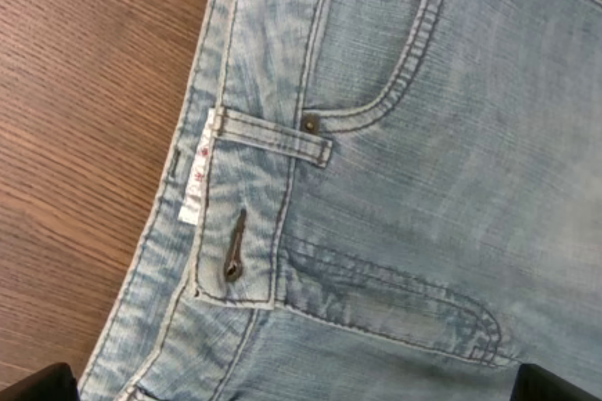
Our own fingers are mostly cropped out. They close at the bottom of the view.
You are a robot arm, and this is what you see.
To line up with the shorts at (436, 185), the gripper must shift right.
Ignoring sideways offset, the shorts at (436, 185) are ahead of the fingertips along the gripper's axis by 5.6 inches.
